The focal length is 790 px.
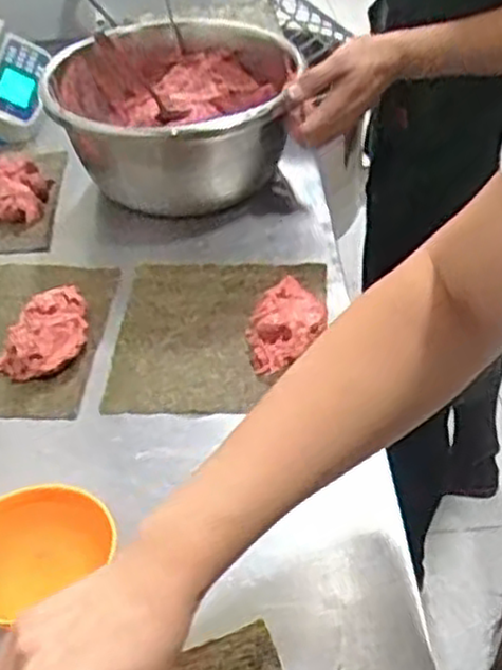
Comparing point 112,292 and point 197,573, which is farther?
point 112,292

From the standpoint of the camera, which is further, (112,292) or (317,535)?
(112,292)

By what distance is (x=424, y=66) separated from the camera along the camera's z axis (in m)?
0.792

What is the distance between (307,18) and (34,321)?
99.8cm

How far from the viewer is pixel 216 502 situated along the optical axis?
0.384 m

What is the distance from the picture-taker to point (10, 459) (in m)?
0.623

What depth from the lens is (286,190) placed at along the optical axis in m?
0.908

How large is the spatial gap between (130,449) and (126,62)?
51.3 centimetres

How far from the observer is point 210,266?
0.799 m

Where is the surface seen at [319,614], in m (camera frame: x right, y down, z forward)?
(0.045, 0.183, 0.496)

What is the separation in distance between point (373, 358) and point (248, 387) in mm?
282

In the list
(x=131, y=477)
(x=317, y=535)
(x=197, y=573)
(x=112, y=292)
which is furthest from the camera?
(x=112, y=292)

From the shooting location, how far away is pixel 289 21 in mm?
1468

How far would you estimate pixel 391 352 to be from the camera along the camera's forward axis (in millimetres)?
394

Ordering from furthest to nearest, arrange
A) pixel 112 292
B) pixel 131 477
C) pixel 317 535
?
1. pixel 112 292
2. pixel 131 477
3. pixel 317 535

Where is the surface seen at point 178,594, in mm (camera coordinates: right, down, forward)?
(-35, 126, 371)

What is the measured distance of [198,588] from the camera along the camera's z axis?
1.232 feet

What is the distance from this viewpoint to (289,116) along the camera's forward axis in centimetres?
82.3

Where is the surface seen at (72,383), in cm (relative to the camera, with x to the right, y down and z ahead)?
(-14.9, 4.4, 67.9)

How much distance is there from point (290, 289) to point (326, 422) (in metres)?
0.333

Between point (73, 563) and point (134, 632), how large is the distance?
176 millimetres

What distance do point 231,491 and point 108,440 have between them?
0.880 feet
